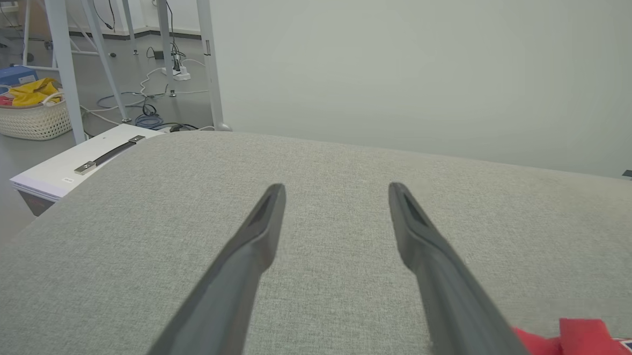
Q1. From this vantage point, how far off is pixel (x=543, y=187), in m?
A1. Around 0.396 m.

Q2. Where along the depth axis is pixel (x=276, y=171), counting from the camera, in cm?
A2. Around 36.9 cm.

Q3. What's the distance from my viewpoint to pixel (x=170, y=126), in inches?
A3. Around 47.5 in.

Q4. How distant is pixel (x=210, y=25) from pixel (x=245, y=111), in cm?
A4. Around 20.9 cm.

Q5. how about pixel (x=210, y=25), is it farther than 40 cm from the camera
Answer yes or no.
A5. Yes.

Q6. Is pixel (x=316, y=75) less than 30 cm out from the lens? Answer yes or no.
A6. No.

